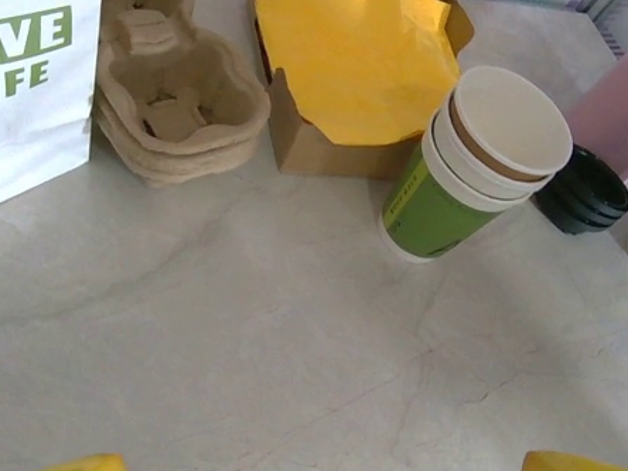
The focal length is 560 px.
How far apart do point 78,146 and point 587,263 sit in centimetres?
46.0

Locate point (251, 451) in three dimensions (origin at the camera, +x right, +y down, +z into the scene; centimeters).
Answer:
(-3.9, 13.3, 33.4)

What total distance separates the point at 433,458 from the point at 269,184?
0.239 m

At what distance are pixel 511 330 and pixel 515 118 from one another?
0.605ft

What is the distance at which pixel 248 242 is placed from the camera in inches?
16.21

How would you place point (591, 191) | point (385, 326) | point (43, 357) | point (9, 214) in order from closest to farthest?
point (43, 357) → point (9, 214) → point (385, 326) → point (591, 191)

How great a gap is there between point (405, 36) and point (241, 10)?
15.8 centimetres

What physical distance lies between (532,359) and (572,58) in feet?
1.518

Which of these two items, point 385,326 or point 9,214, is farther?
point 385,326

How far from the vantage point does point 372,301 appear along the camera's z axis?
42.3 centimetres

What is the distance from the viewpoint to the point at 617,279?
0.537 metres

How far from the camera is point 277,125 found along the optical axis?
453 mm

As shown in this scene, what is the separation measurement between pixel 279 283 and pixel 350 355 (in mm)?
73

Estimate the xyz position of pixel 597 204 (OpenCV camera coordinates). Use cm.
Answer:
(26.0, -2.8, 50.7)

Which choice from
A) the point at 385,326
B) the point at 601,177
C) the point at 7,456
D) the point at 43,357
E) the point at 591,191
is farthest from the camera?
the point at 601,177

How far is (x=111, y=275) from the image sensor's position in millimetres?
362

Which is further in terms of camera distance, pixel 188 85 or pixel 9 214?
pixel 188 85

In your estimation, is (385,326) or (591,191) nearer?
(385,326)

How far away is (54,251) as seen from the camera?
0.358m

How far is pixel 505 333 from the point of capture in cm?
45.3

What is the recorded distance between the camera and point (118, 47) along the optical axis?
38.1 centimetres

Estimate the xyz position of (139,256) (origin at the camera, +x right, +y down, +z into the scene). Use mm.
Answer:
(-118, 15, 376)

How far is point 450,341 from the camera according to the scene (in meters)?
0.430
